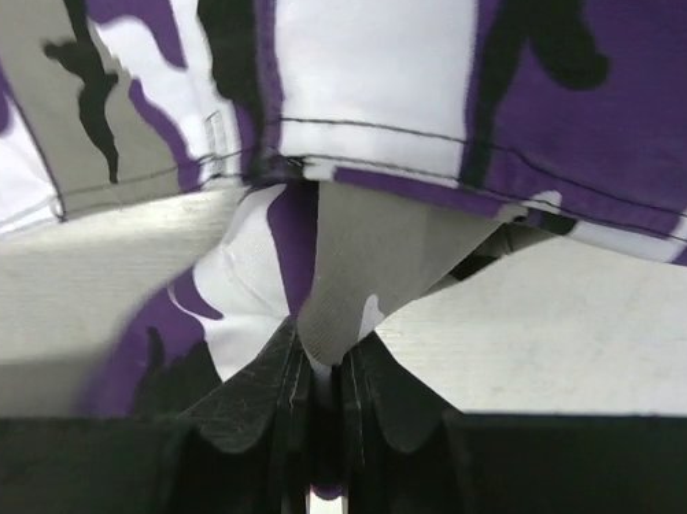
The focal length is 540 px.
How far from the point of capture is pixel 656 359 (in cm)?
26.5

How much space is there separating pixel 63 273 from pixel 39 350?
5.7cm

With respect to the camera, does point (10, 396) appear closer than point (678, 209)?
No

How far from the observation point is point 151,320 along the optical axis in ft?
0.89

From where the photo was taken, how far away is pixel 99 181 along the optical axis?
24.1cm

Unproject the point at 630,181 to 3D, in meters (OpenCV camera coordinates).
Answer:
(0.092, -0.024, 0.175)

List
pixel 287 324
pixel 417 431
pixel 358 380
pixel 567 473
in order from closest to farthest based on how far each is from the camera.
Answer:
pixel 567 473
pixel 417 431
pixel 358 380
pixel 287 324

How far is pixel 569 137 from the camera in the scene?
16.6cm

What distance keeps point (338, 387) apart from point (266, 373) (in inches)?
0.78

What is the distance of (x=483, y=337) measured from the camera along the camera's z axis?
26.7 centimetres

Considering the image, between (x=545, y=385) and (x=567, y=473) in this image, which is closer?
(x=567, y=473)

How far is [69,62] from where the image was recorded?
0.22 meters

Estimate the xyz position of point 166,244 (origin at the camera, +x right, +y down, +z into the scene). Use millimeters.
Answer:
(-85, -6, 256)

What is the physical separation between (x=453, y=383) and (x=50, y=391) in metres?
0.23

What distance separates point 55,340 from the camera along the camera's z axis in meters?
0.29

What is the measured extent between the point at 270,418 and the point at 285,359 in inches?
1.17

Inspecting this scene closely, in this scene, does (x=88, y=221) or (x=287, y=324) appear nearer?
(x=287, y=324)

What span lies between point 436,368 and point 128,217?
0.17 meters

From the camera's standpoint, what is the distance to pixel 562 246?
241 millimetres

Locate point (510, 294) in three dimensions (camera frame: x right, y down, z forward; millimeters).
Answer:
(78, 17, 254)

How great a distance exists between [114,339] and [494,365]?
199mm

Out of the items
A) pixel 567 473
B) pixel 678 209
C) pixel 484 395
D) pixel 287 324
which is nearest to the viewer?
pixel 567 473

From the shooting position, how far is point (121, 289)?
0.27m
